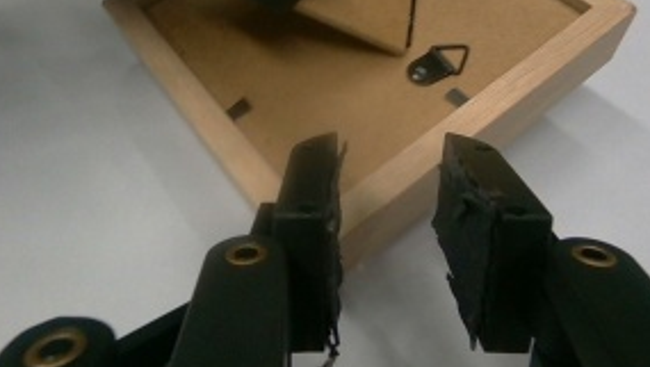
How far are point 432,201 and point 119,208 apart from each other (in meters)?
0.093

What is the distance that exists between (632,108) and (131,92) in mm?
186

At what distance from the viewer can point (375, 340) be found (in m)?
0.132

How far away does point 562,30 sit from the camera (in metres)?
0.140

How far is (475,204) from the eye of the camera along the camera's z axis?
0.254ft

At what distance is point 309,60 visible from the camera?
14.5cm

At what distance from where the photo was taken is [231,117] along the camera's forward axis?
0.461ft

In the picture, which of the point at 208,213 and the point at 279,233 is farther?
the point at 208,213

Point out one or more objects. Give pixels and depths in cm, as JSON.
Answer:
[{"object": "raised stand", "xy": [361, 10], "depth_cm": 13.9}]

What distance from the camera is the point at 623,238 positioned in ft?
0.491

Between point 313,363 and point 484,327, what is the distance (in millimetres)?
62

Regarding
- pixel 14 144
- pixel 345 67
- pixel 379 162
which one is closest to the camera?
pixel 379 162

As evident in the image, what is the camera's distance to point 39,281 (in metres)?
0.139

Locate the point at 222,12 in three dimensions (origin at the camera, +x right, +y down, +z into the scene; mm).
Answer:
(-34, -57, 162)

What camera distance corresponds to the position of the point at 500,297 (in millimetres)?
75

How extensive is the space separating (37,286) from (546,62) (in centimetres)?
15.1

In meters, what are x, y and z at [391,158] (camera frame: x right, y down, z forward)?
(0.016, -0.006, 0.117)

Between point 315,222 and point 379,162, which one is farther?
point 379,162
